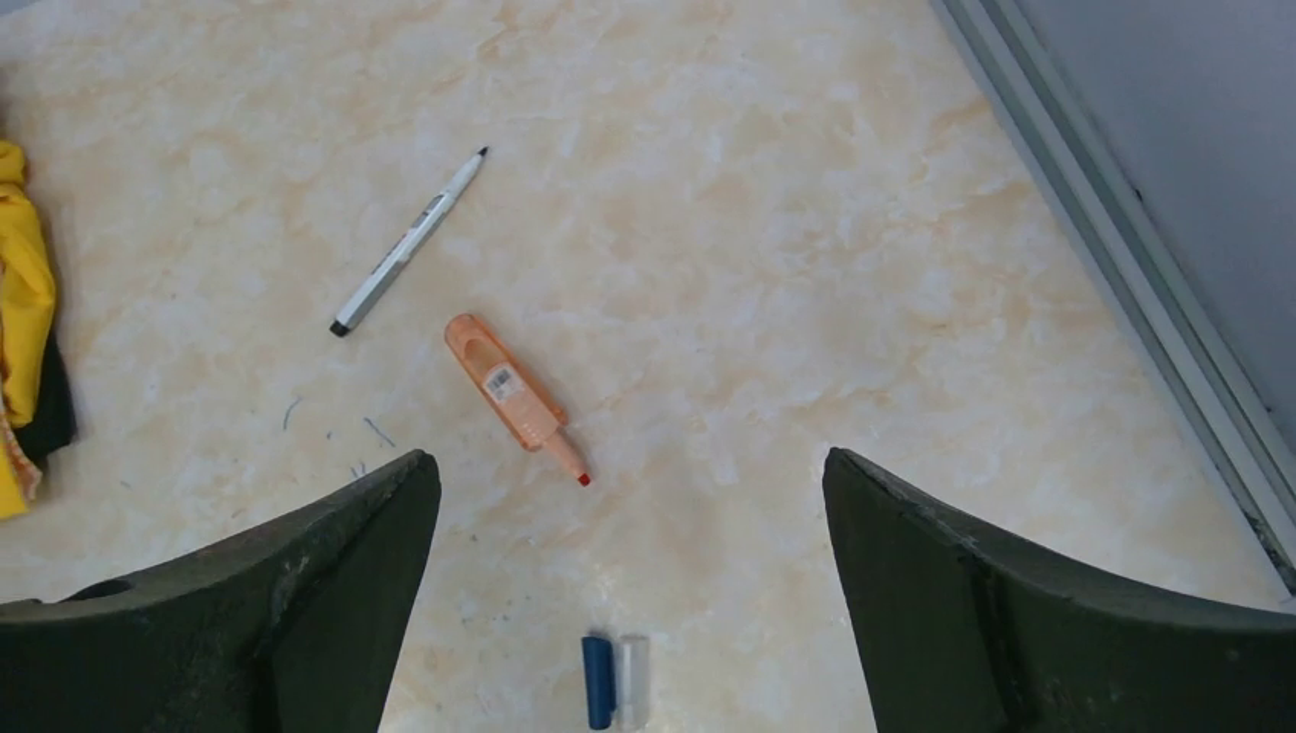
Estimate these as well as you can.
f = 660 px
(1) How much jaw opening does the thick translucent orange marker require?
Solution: 27 mm
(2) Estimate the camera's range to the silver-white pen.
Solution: 369 mm
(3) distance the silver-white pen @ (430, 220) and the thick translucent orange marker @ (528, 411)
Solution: 125 mm
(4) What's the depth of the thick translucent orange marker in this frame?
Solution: 338 mm
